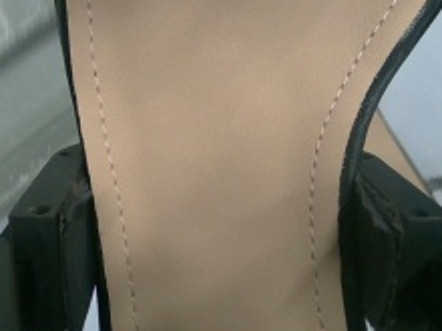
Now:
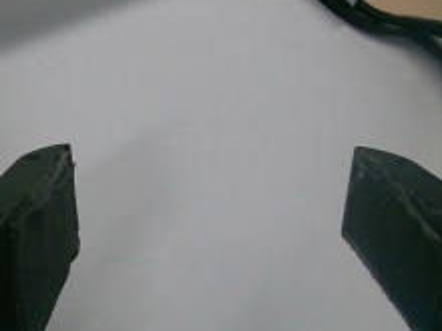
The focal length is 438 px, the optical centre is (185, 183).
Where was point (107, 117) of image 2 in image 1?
hidden
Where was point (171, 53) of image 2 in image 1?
hidden
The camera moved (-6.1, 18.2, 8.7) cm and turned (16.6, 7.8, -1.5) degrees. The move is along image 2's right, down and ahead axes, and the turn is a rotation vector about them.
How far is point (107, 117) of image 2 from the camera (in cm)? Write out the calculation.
Same point in image 1: hidden, so can't triangulate
Depth by eye ~ 17.7 cm
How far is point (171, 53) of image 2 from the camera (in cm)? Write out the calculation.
Same point in image 1: hidden, so can't triangulate
Depth by eye ~ 20.7 cm
